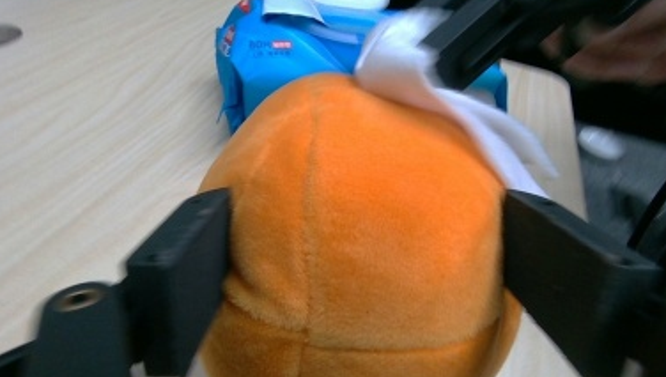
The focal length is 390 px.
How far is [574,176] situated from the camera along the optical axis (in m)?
0.295

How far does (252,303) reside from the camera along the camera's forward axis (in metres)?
0.083

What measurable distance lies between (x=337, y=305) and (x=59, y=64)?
14.18 inches

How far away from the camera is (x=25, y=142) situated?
252 millimetres

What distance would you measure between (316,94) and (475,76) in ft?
0.177

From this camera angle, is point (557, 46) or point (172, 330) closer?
point (172, 330)

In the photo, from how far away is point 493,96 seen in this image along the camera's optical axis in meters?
0.278

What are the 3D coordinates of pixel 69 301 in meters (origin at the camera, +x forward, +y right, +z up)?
(0.061, -0.042, -0.018)

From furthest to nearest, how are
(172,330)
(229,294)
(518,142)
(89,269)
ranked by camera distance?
(89,269) > (518,142) > (229,294) > (172,330)

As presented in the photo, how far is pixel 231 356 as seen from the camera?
0.086 m

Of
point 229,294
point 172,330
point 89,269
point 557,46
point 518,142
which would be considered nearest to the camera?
point 172,330

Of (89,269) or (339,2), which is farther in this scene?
(339,2)

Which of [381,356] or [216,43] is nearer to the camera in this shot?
[381,356]

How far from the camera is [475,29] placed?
11.1 centimetres

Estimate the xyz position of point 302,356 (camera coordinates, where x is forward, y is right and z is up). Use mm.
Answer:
(81, -7, -35)

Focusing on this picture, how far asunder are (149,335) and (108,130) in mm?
251

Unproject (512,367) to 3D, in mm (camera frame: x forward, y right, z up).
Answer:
(184, 86, -86)

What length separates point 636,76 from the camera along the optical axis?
0.183 meters

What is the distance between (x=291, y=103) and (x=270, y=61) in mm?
148

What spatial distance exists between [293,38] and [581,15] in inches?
6.55

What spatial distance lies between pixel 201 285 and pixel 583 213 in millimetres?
277

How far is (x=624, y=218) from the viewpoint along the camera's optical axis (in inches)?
48.76

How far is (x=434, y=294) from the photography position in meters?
0.082
